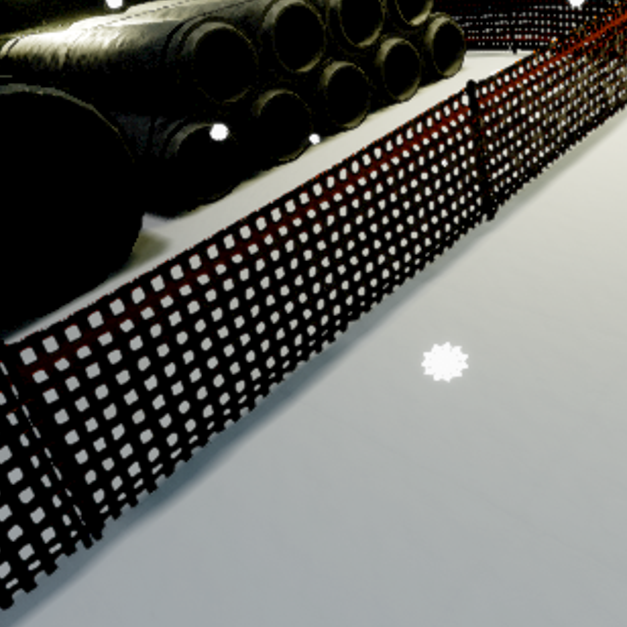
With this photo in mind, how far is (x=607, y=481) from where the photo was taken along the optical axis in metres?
2.81

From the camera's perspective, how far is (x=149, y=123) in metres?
6.99

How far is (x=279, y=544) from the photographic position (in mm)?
3035

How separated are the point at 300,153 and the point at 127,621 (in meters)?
5.69

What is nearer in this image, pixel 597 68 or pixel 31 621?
pixel 31 621

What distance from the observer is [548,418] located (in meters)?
3.16

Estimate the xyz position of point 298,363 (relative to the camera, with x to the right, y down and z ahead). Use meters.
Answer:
(-0.08, 0.26, 4.04)

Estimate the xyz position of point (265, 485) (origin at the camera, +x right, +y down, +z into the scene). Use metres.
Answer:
(-0.21, 0.77, 3.33)

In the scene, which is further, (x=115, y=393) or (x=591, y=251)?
(x=591, y=251)

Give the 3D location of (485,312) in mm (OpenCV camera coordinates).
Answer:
(1061, -33, 3981)

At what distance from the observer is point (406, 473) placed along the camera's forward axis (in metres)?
3.15

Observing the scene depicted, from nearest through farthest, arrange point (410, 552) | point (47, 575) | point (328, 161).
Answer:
point (410, 552)
point (47, 575)
point (328, 161)

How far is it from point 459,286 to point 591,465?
1.62 metres

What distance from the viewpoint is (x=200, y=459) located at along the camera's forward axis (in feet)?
11.7

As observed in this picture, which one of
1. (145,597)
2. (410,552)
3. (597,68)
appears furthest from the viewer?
(597,68)

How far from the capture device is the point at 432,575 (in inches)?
107

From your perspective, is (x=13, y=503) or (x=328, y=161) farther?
(x=328, y=161)

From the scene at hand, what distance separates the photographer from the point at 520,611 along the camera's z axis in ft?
8.22

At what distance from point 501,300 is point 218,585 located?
86.8 inches

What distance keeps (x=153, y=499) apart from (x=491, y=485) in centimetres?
162

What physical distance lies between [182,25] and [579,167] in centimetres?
425

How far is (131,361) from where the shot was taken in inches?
124

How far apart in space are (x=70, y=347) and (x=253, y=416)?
1.14 meters
